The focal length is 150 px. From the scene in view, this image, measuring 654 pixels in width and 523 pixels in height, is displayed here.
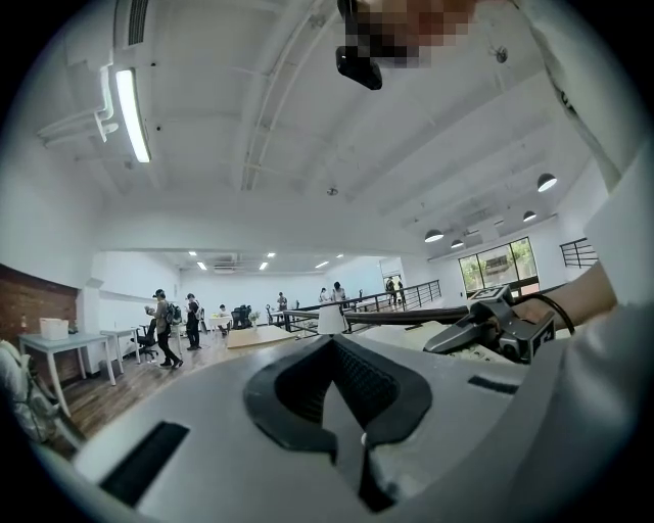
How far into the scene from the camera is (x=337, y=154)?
2.650 meters

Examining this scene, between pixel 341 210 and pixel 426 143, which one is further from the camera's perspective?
pixel 341 210

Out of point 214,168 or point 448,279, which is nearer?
point 214,168

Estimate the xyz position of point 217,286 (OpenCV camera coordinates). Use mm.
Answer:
(-4417, 1060, 5398)

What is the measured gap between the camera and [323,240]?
3639 millimetres

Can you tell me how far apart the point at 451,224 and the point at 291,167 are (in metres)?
6.718

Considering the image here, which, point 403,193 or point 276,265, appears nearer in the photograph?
point 403,193

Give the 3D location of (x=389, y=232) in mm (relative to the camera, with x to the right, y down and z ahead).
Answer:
(2204, -979, 5105)

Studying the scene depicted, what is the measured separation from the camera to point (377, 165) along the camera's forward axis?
10.187 feet

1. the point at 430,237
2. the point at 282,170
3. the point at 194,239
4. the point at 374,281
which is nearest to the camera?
the point at 194,239

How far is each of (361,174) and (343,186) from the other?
0.540 m

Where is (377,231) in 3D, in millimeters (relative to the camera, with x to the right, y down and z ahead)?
(1630, -932, 4750)

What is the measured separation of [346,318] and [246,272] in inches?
234.39

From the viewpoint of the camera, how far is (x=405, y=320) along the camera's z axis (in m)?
0.824

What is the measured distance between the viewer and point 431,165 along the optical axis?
118.06 inches

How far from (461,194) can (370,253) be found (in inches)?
145.76

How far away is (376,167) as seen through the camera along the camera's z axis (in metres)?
3.127

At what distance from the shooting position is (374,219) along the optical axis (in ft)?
15.814

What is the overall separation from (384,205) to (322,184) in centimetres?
224.9

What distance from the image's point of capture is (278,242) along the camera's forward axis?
3039 mm

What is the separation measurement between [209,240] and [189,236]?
1.259ft

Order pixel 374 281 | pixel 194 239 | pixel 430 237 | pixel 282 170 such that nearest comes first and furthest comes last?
pixel 194 239, pixel 282 170, pixel 430 237, pixel 374 281

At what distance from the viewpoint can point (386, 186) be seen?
12.329 feet
